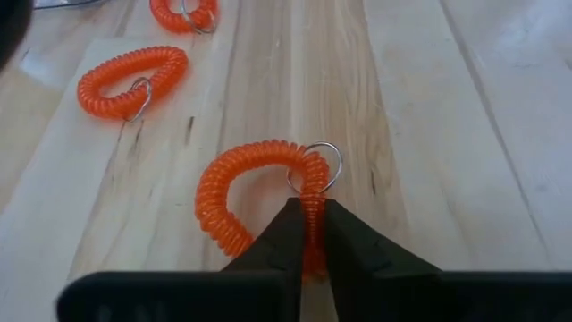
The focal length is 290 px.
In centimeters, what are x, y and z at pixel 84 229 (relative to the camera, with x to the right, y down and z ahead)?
(-7.1, 2.3, 10.0)

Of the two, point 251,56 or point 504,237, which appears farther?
point 251,56

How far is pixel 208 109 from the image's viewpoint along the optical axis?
0.120 metres

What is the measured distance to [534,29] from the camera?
0.402ft

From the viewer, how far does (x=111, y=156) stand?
0.376 feet

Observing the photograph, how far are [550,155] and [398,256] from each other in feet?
0.242

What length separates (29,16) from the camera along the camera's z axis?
160 mm

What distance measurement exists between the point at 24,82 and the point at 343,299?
0.167 m

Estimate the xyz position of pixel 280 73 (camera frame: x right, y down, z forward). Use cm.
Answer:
(-0.3, -3.7, 12.1)

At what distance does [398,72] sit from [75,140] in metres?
0.136

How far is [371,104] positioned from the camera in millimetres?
111

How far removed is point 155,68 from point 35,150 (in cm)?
5.9

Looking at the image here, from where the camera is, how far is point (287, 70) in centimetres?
12.1

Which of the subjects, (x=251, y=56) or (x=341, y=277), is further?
(x=251, y=56)

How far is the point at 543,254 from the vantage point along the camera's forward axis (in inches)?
3.23

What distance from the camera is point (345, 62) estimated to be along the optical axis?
0.400 feet

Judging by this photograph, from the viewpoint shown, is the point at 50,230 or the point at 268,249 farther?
the point at 50,230

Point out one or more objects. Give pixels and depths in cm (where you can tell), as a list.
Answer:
- metal key ring [340, 163]
- red spring keychain [242, 191]: 10.0 cm
